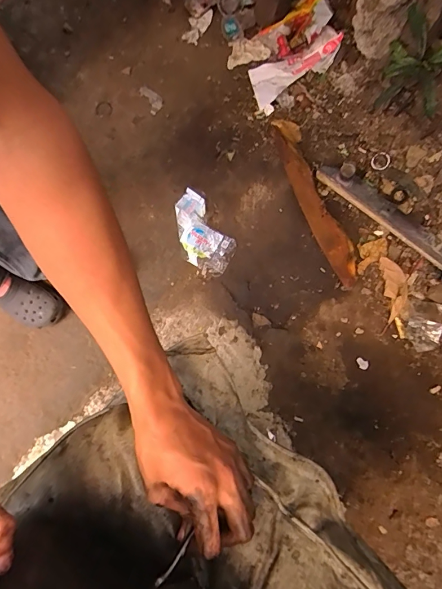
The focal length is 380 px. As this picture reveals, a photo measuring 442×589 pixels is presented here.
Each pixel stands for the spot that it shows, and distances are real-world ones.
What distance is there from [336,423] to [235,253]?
1.505ft

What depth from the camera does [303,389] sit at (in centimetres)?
88.1

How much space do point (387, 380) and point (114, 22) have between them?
119.2 cm

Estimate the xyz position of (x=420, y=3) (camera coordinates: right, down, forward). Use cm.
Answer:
(35.2, -51.5, 66.8)

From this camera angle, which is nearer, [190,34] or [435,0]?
[435,0]

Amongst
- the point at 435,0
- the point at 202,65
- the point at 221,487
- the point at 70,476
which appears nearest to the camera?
the point at 221,487

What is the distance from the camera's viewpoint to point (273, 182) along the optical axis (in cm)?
94.1

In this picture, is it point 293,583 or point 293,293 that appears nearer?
point 293,583

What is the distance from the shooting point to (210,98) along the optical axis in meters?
1.018

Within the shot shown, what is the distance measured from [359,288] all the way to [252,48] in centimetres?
70.4

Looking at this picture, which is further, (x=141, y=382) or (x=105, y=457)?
(x=105, y=457)

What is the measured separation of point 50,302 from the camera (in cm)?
88.5

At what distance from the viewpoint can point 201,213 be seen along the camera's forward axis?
3.109 feet

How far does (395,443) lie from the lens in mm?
843

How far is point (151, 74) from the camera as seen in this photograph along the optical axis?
1.037 m

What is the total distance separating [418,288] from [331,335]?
22.6 cm

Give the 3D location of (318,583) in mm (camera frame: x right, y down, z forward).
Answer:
(83, 245, 325)

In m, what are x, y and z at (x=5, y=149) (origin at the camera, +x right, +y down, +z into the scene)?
(-0.132, -0.089, 0.232)

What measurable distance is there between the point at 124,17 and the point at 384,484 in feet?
4.495

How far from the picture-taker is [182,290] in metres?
0.938

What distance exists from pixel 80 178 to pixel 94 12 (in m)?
1.110

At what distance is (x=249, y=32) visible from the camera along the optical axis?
1.021 m

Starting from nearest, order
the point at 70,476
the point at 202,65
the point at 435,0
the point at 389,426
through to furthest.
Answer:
the point at 70,476 < the point at 435,0 < the point at 389,426 < the point at 202,65
